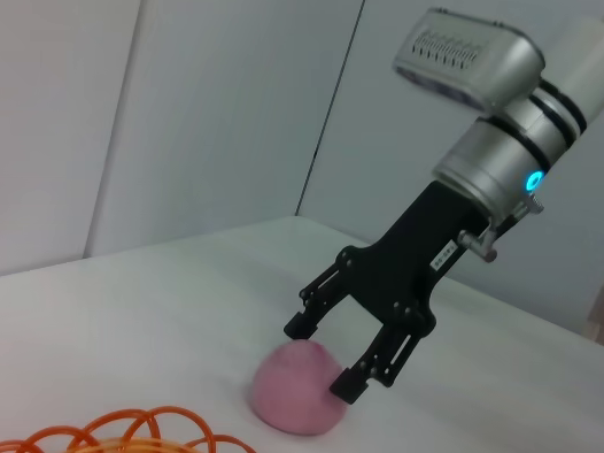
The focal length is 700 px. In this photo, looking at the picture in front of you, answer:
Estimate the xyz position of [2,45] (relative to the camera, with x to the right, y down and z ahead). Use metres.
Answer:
(-0.192, -0.117, 0.447)

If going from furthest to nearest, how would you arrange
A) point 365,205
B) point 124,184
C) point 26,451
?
point 365,205 → point 124,184 → point 26,451

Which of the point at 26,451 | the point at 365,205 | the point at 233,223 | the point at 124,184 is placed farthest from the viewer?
the point at 365,205

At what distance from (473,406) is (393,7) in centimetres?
51.6

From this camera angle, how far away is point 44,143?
0.51 m

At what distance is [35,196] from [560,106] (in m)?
0.37

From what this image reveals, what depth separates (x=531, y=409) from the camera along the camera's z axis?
58.4cm

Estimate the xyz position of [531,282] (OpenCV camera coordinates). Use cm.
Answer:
(27.2, 6.6, 84.7)

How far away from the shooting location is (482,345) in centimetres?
68.7

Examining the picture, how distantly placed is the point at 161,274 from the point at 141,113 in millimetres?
142

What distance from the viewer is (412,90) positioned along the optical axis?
2.860 feet

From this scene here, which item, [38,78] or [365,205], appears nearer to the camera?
[38,78]

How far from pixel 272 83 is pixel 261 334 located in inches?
12.25

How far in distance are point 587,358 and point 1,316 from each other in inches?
22.42

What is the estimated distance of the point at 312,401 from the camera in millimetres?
434

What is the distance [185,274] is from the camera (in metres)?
0.64

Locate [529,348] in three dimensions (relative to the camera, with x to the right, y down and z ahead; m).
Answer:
(0.228, 0.123, 0.717)

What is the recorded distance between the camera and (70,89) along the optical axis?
0.51 meters

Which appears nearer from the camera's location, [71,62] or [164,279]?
[71,62]

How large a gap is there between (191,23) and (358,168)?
369 millimetres

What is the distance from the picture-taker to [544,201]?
82.8 cm

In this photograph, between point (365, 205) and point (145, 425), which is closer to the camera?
point (145, 425)

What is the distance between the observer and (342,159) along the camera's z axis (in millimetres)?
920
